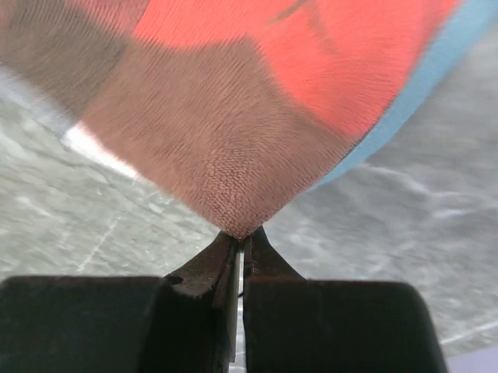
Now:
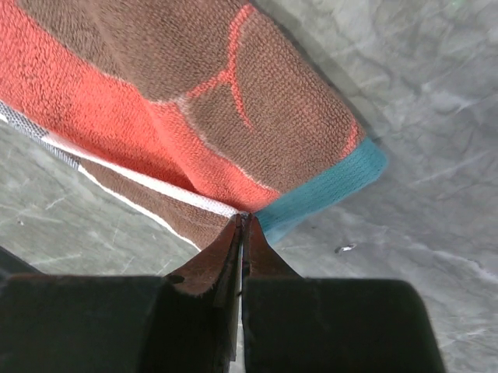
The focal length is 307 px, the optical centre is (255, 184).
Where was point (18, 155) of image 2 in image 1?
out of view
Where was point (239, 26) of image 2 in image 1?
out of view
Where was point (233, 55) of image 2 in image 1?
out of view
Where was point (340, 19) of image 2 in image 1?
out of view
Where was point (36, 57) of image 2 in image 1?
out of view
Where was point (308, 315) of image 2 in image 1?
on the gripper
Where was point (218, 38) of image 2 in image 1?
out of view
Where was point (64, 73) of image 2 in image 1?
out of view
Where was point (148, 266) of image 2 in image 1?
[93, 229]
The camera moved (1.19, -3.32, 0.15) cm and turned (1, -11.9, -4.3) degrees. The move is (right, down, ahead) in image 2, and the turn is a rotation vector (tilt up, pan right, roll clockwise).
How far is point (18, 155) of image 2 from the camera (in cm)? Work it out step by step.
Match in image 1: out of view, so can't triangulate
Estimated depth ≈ 19.6 cm
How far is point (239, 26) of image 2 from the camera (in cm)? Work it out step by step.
Match in image 1: out of view, so can't triangulate
Estimated depth ≈ 10.5 cm
